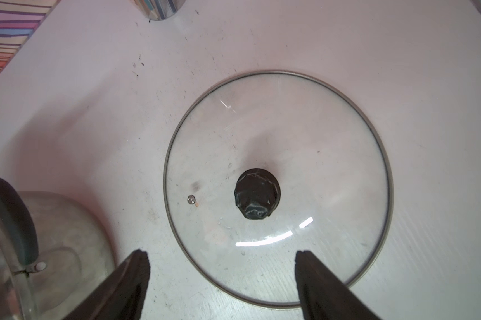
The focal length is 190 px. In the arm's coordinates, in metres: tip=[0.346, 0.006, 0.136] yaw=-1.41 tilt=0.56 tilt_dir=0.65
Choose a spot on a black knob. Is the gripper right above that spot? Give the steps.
Black knob: pixel (257, 192)
Where the gripper would land: (252, 218)
Gap right in the picture ≈ 0.005 m
Gap up in the picture ≈ 0.023 m
Picture right, in the arm's axes = (cos(yaw), sin(yaw)) = (cos(-1.41), sin(-1.41)) = (0.160, -0.987)
Picture up, in the arm's axes = (-sin(yaw), cos(yaw)) = (0.987, 0.160)
Move = gap right × picture right + gap up × picture up = 0.005 × (0.160, -0.987) + 0.023 × (0.987, 0.160) = (0.024, -0.001) m
Target = tip + move = (0.346, 0.006) + (0.024, -0.001) = (0.370, 0.005) m
Length of the move = √(0.024² + (-0.001)²) = 0.024 m
Lined up (within 0.02 m)? 0.024 ≥ 0.02, so no
